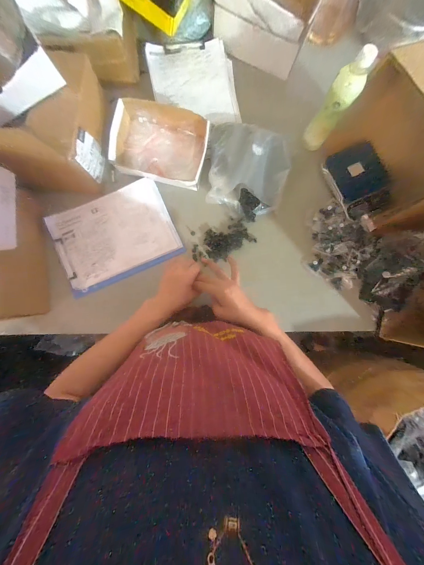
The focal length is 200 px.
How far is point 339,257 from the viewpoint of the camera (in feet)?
1.78

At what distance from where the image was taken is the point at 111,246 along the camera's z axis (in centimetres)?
53.1

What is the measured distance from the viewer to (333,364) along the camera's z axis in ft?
1.98

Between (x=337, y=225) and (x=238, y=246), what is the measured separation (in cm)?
28.1

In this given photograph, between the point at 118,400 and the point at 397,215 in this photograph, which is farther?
the point at 397,215

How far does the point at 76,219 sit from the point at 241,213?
437mm

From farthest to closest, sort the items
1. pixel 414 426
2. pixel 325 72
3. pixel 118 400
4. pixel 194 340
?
1. pixel 325 72
2. pixel 414 426
3. pixel 194 340
4. pixel 118 400

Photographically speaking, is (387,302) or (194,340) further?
(387,302)

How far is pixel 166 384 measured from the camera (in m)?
0.22

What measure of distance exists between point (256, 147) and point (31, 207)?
1.906ft

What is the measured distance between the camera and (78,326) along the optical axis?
1.765ft

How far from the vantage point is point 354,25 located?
23.78 inches

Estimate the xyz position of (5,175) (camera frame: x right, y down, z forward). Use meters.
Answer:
(-0.386, -0.199, 0.369)

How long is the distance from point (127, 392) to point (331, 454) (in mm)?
201

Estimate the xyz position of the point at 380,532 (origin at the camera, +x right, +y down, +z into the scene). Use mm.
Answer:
(123, 183, 145)

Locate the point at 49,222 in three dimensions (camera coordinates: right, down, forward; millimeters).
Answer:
(-417, -155, 509)

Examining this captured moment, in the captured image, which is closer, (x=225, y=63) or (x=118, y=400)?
(x=118, y=400)

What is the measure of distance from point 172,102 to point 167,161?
0.594ft

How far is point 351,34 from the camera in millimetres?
617

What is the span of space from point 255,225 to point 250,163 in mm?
158

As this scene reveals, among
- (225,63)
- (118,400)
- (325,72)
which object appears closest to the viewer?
(118,400)

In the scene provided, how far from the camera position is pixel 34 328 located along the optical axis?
19.09 inches

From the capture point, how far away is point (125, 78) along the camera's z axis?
1.866ft
